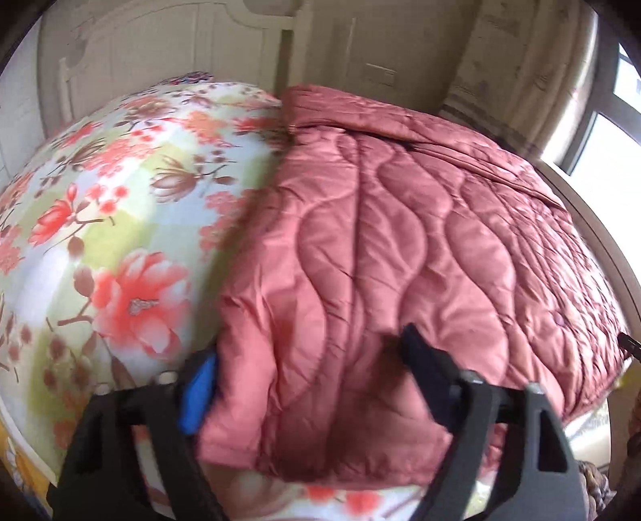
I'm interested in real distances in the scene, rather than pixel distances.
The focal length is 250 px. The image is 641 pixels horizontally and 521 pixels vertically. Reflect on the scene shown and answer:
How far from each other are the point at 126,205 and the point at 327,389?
0.631 feet

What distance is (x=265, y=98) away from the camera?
44.1 cm

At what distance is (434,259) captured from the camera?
143 mm

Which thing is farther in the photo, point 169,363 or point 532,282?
point 532,282

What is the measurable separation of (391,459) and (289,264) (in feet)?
0.330

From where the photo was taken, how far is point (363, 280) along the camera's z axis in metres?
0.122

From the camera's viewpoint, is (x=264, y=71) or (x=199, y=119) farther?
(x=264, y=71)

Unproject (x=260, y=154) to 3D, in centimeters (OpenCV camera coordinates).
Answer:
(-6.6, -11.8, 25.6)

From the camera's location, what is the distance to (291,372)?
0.096 metres

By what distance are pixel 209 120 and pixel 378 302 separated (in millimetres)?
343

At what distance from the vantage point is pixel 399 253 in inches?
5.50

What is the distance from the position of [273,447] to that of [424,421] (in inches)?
2.50

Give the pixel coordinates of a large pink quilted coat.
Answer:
[393,248]

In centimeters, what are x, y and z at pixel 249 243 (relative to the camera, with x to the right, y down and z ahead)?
(-3.7, -0.9, 12.7)

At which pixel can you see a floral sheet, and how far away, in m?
[119,192], 0.151 m

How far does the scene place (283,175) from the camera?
0.580 feet

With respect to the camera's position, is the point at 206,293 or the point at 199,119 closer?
the point at 206,293

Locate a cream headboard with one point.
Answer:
[159,47]

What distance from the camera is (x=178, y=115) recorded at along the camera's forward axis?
0.863ft

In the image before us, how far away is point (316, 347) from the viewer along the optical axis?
102mm
